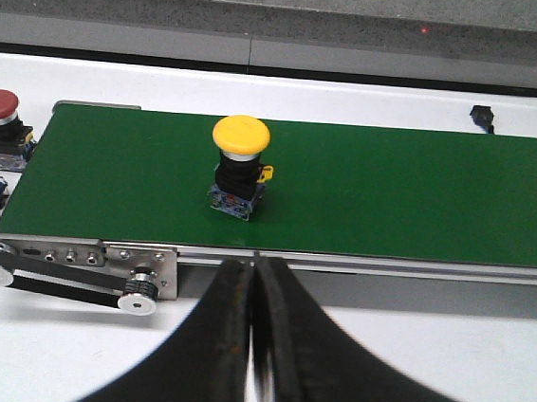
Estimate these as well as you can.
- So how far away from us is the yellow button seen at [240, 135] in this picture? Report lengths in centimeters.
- Around 30.7 centimeters
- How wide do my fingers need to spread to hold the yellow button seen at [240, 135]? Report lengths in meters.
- Around 0.037 meters
